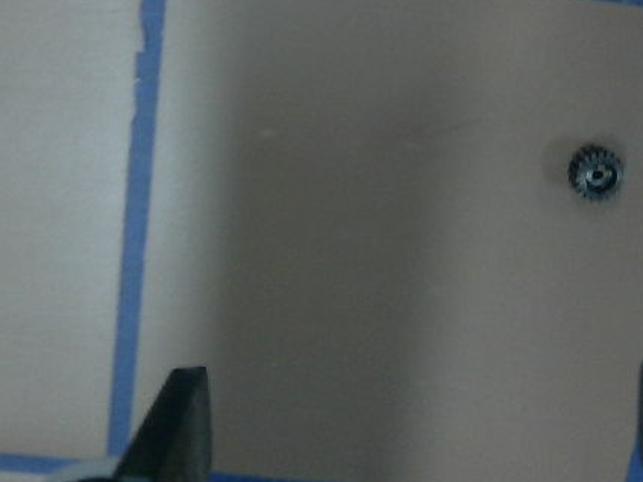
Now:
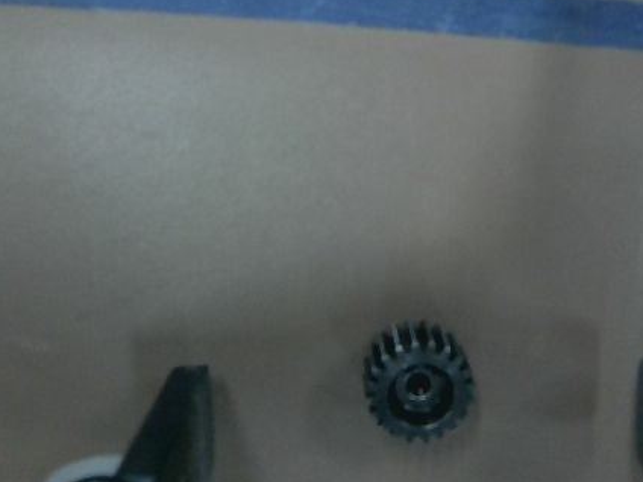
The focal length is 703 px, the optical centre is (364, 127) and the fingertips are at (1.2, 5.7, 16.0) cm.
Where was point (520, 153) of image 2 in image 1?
out of view
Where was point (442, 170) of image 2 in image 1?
[616, 73]
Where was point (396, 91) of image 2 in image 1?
[599, 33]
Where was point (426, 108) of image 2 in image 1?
[612, 42]
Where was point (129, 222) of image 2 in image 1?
[462, 91]
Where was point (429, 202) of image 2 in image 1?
[608, 88]
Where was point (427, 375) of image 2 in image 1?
[601, 170]
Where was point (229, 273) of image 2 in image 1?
[508, 117]
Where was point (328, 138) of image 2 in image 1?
[564, 54]
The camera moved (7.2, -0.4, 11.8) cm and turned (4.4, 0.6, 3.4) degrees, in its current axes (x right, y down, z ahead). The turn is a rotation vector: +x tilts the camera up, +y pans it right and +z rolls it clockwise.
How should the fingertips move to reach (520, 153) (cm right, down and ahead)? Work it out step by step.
Same point in image 1: out of view, so can't triangulate
Depth by eye ≈ 14.4 cm
Right of the camera = (x - centre x) · depth / focal length = (520 - 364) · 14.4 / 703 = 3.2 cm
Down from the camera = (y - centre y) · depth / focal length = (153 - 127) · 14.4 / 703 = 0.5 cm
Offset = (right, down, depth) - fingertips = (3.2, 0.5, 14.4) - (1.2, 5.7, 16.0) = (2.0, -5.2, -1.6) cm
Between the fingers? no
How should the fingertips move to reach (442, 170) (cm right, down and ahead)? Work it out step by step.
Same point in image 1: (616, 73)
Lens distortion: small
Without the rotation = (616, 73) rotated by (-4.4, -0.6, -3.4) degrees = (605, 113)
Disparity in x = 605 - 442 = 163 px
Pixels from centre = 605 - 364 = 241 px
Depth = (focal length · move right - pixels from centre · move ahead) / disparity = (703 · 7.2 - 241 · 11.8) / 163 = (5061.6 - 2843.8) / 163 = 2217.8 / 163 = 13.6 cm
Right of the camera = (x - centre x) · depth / focal length = (442 - 364) · 13.6 / 703 = 1.5 cm
Down from the camera = (y - centre y) · depth / focal length = (170 - 127) · 13.6 / 703 = 0.8 cm
Offset = (right, down, depth) - fingertips = (1.5, 0.8, 13.6) - (1.2, 5.7, 16.0) = (0.3, -4.9, -2.4) cm
Between the fingers? no
